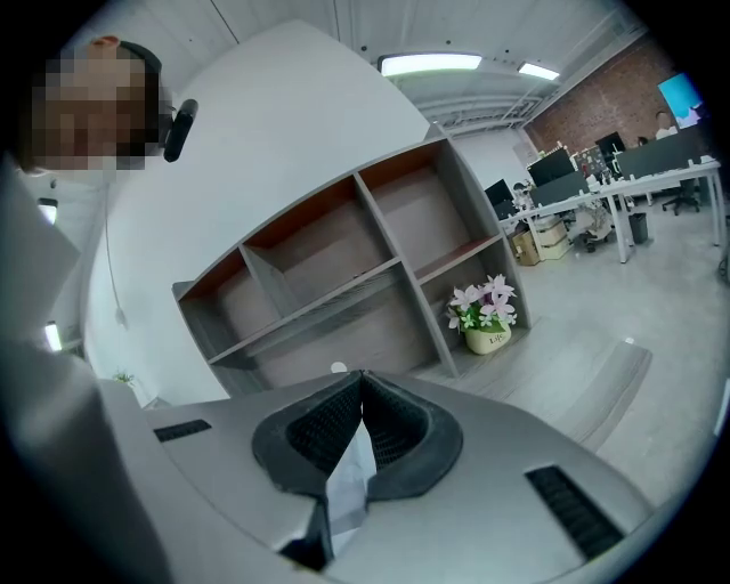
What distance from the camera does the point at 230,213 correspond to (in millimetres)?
463

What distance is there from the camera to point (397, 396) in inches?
2.66

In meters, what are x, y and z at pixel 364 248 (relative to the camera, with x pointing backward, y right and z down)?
(-0.479, -0.003, -0.115)

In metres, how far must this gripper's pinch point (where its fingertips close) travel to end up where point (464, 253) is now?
0.36

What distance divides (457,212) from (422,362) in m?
0.47

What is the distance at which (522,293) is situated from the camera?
349mm

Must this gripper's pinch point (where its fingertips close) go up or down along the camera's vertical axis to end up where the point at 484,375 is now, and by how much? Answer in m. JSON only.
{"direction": "down", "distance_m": 0.156}

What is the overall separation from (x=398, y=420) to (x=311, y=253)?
1.567 ft

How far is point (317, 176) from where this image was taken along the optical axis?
44.9 cm

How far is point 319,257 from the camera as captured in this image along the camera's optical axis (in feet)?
1.58

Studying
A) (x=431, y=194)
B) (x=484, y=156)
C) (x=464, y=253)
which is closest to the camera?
(x=464, y=253)

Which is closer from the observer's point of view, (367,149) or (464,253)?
(464,253)

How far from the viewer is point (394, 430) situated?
0.07m

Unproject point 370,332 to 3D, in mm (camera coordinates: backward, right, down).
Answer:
(-503, 14, 131)

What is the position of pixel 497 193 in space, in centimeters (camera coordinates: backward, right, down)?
(-222.5, 219.6, -158.6)

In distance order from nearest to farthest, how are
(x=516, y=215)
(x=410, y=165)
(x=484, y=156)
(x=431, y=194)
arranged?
1. (x=410, y=165)
2. (x=431, y=194)
3. (x=516, y=215)
4. (x=484, y=156)

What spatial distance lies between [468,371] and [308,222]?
1.939ft

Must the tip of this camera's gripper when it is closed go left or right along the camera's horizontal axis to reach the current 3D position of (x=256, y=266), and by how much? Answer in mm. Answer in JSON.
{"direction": "left", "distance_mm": 254}

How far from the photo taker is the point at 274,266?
1.501 feet

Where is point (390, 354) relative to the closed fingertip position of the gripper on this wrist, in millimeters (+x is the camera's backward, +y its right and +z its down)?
(-404, 85, 150)

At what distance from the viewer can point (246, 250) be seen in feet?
1.17

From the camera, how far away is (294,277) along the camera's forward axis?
0.49 m

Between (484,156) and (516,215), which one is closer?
(516,215)

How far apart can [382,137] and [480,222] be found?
1.285 ft

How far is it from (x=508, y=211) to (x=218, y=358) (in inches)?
137.64

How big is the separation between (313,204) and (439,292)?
0.42 metres
